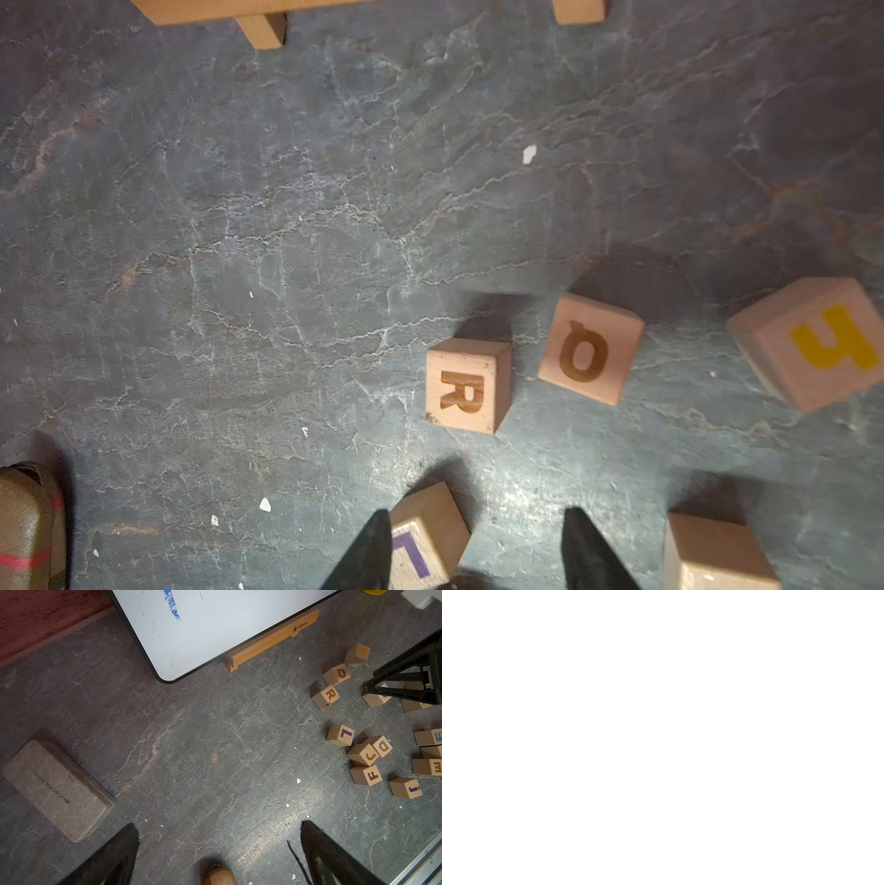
| distance from camera to the letter blocks near 470,386 | 148 millimetres |
